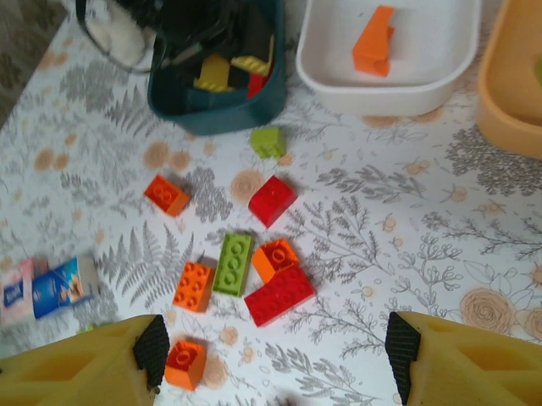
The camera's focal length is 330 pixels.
Should a stitched panorama frame go on the right or left edge to reveal more space on the side of the gripper opposite the orange brick located at (192, 295)? Answer: right
To close the sideways distance to the green brick located at (234, 261), should the arm shift right or left as seen by the wrist camera? Answer: left
Cutting away the image from the top down, is the orange lego located at (161, 192) gone before the green brick located at (234, 261)? Answer: yes
In top-left-origin pixel coordinates, would checking whether the y of the orange brick located at (192, 295) exceeds the y of the orange lego located at (161, 192) return true? Answer: yes
